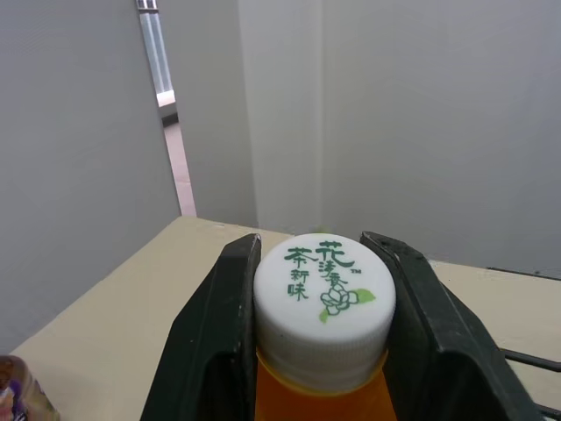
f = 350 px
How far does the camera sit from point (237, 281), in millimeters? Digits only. 71
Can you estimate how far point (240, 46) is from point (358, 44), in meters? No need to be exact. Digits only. 0.30
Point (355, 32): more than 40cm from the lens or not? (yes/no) Yes
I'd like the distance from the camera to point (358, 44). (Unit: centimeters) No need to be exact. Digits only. 78
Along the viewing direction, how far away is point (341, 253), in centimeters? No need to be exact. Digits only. 8
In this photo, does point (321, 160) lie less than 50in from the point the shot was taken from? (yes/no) Yes
